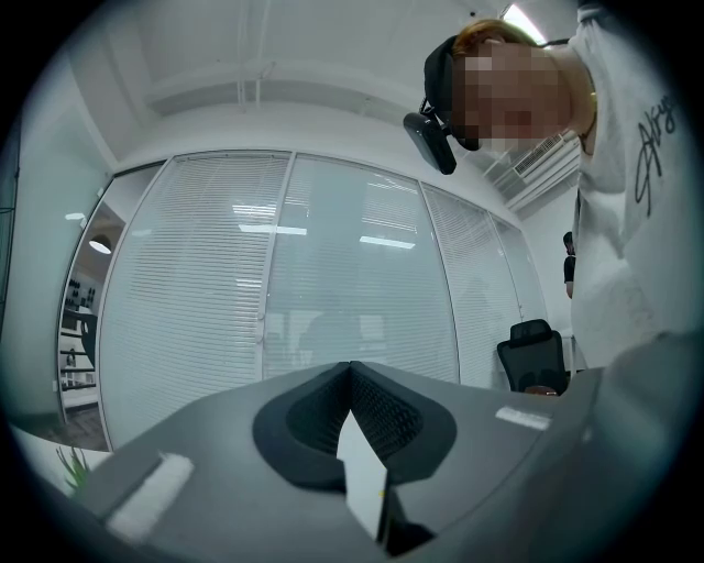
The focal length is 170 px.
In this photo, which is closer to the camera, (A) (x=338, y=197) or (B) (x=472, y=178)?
(A) (x=338, y=197)

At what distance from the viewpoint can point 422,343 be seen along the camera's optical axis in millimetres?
848

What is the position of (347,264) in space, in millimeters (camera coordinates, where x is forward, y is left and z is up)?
(878, 38, 87)

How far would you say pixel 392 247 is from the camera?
3.265 feet

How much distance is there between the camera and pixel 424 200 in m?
1.26

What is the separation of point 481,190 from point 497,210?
355mm

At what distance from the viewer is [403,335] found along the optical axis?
83.3 cm

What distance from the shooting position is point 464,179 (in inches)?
66.73

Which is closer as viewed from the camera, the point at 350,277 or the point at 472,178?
the point at 350,277

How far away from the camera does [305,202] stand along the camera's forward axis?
935 millimetres

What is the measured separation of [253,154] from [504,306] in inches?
95.53

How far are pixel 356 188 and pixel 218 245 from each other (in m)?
0.95

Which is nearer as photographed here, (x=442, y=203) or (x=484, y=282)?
(x=484, y=282)

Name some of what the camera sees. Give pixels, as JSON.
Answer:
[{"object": "office chair", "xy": [528, 350]}]

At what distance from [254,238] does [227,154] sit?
2.874 ft

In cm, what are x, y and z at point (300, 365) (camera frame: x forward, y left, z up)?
(66.6, 23.6, -37.7)

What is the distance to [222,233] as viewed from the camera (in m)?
0.74

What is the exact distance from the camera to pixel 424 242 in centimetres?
109.0
